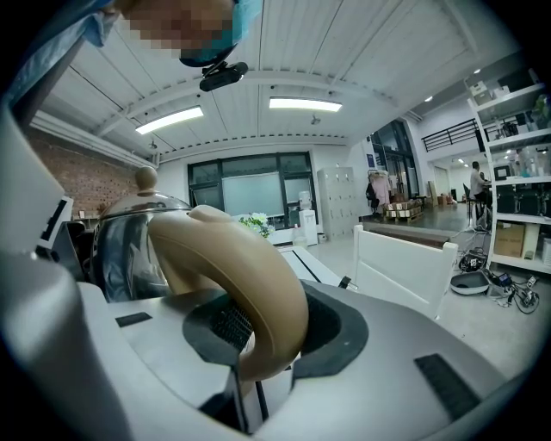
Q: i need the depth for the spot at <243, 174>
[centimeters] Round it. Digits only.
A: 343
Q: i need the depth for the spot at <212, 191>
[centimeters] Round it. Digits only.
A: 332
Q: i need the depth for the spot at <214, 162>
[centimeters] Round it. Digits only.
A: 331
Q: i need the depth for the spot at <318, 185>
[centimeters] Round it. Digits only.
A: 323
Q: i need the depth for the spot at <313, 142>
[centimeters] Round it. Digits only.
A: 326
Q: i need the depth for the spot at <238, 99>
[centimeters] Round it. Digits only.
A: 169
